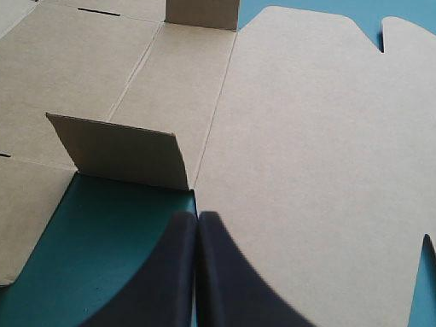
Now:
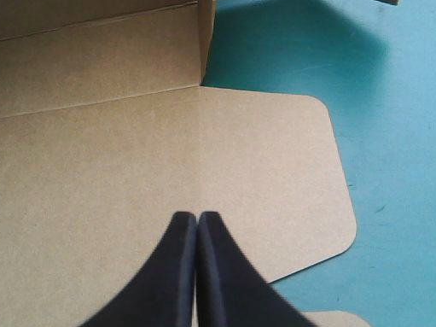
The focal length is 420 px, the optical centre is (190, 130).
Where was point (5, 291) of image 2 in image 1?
out of view
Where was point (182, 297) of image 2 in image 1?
on the gripper
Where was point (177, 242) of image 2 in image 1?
on the gripper
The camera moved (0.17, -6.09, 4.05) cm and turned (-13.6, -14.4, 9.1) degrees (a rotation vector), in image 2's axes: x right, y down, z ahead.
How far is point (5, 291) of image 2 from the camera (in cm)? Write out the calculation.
In image 1: out of view, so can't triangulate
Depth ≈ 28.6 cm
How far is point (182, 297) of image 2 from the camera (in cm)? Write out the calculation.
In image 1: it moves with the camera, so can't triangulate
Depth ≈ 7.7 cm
